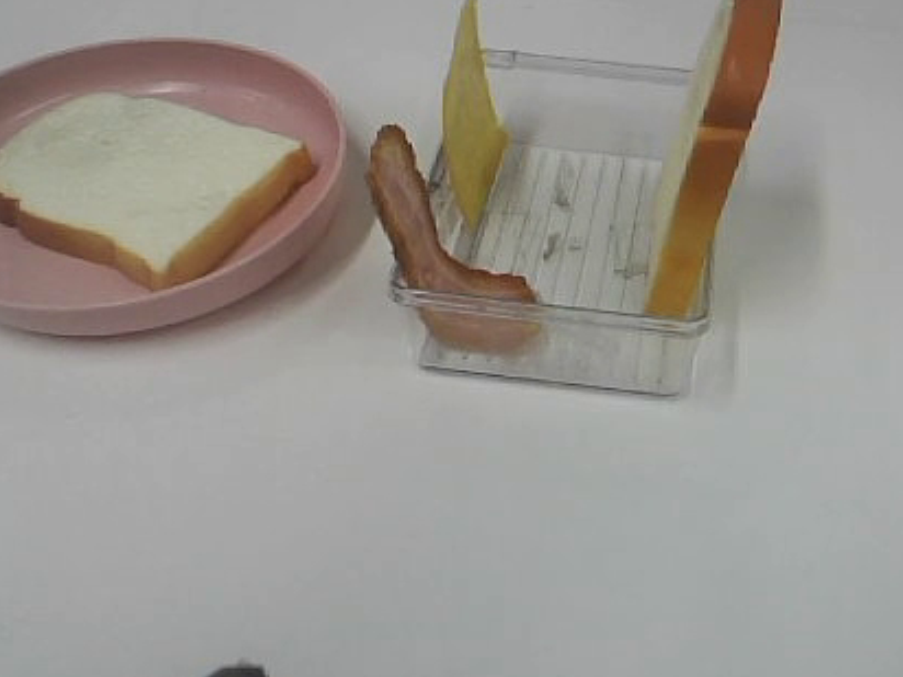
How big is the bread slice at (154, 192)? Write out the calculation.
Real size ≈ 13.0 cm
Edge pixels: (1, 147), (259, 224)
Apparent size = √((259 - 1)² + (224 - 147)²) = 269 px
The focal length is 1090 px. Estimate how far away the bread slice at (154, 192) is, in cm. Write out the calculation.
Distance = focal length × real size / apparent size = 1090 × 13.0 / 269 = 52.7 cm
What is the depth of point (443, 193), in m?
0.508
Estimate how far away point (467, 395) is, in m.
0.472
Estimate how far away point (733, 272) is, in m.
0.530
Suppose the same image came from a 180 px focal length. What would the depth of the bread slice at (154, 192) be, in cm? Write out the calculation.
Distance = focal length × real size / apparent size = 180 × 13.0 / 269 = 8.7 cm
